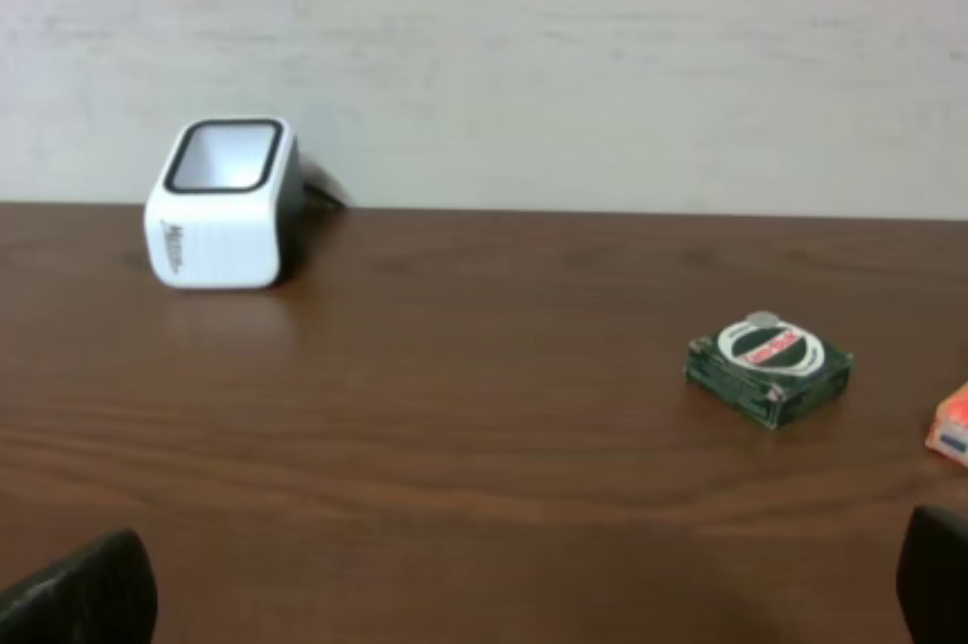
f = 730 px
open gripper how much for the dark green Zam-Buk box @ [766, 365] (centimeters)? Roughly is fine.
about 7 centimeters

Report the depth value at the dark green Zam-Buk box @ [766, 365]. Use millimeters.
about 384 millimeters

